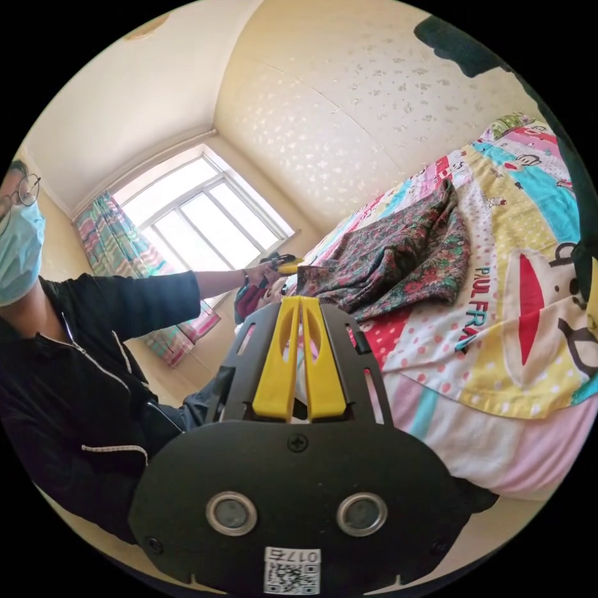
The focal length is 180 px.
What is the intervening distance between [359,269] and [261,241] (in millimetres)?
2143

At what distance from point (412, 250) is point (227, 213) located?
2.501m

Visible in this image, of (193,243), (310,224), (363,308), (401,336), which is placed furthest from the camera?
(310,224)

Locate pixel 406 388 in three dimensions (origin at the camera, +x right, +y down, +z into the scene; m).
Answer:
(0.118, 0.097, 0.162)

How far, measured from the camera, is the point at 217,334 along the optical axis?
6.132ft

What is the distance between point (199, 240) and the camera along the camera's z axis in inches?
78.74

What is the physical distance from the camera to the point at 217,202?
2.161m

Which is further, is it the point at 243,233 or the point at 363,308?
the point at 243,233

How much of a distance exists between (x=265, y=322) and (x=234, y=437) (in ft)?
0.196

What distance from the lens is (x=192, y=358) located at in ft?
5.624

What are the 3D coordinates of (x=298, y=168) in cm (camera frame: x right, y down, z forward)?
(0.1, -162.7, 190.2)

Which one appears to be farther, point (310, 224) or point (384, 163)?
point (310, 224)

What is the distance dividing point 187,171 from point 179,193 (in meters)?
0.458

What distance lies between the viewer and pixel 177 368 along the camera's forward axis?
1.613m

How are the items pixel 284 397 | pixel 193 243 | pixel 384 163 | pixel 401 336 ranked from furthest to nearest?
pixel 193 243, pixel 384 163, pixel 401 336, pixel 284 397

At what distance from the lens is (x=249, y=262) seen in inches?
89.06

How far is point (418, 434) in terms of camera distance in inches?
4.55

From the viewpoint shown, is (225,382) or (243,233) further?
(243,233)

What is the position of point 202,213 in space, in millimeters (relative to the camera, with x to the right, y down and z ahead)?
(-1298, -1156, 2059)

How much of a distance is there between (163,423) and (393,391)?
0.522 m

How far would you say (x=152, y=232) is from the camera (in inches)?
67.71

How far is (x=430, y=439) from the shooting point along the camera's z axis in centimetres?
10.3

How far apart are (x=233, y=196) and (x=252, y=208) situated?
13.99 inches
